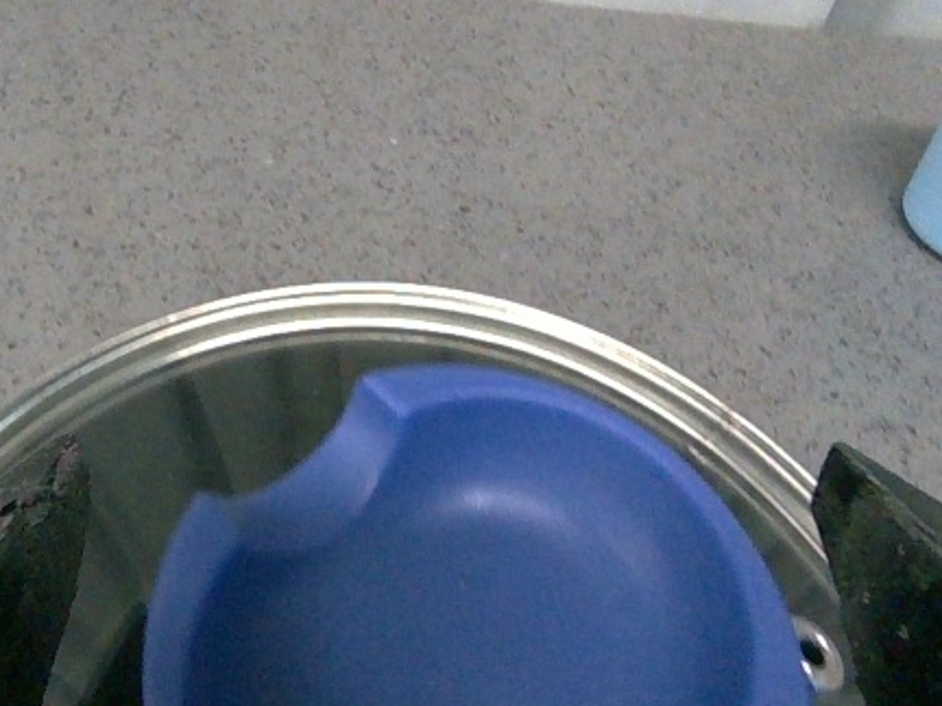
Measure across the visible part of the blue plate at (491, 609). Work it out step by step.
Actual span: about 5.6 cm
Edges: (153, 593), (777, 593)
Span in pixels = 777 - 153 = 624 px
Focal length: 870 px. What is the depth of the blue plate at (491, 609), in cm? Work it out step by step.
Distance from the camera = focal length * actual span / span in pixels = 870 * 5.6 / 624 = 7.8 cm
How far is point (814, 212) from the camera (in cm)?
34.1
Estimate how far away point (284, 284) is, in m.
0.287
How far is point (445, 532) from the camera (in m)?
0.090
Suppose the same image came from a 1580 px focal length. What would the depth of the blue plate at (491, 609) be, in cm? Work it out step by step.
Distance from the camera = focal length * actual span / span in pixels = 1580 * 5.6 / 624 = 14.2 cm
